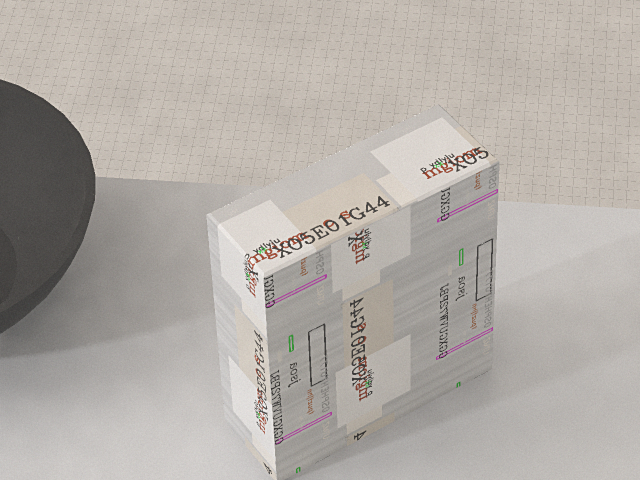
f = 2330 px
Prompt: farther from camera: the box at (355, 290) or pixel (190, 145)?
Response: Pixel (190, 145).

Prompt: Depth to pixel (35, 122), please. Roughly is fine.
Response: 73cm.

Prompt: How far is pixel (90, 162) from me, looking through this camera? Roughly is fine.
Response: 71cm.

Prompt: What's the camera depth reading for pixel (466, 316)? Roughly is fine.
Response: 67cm.

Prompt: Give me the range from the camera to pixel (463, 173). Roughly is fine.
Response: 63cm.

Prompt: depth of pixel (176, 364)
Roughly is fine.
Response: 70cm.

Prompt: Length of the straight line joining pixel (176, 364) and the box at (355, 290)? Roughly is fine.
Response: 9cm.

